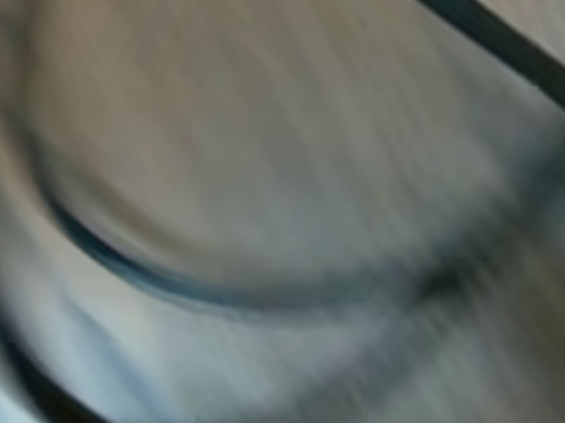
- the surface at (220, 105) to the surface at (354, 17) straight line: 3.4 cm.
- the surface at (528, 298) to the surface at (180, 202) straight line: 7.6 cm.
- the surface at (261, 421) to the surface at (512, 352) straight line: 5.4 cm.
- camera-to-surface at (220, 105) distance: 19.4 cm.
